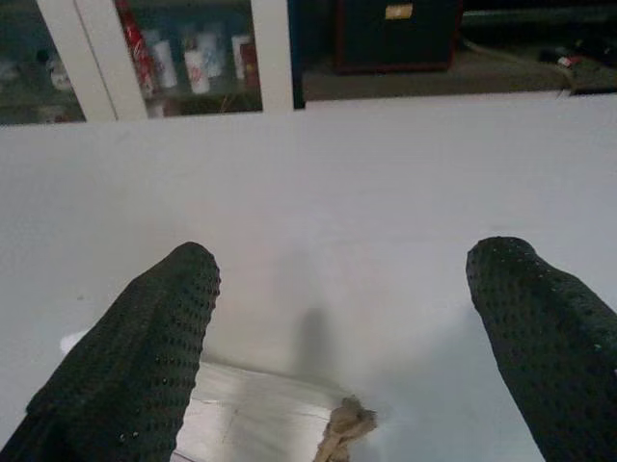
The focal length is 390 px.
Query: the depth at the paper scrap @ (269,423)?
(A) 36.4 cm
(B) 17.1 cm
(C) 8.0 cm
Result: B
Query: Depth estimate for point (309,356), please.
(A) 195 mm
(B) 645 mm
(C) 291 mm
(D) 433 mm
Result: A
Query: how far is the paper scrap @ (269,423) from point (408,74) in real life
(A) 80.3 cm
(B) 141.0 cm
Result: A
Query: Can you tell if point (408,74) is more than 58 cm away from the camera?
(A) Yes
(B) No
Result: A
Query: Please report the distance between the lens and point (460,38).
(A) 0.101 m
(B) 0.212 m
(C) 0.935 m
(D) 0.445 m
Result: C
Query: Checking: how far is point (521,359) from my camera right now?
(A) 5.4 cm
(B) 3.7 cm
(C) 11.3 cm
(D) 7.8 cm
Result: D
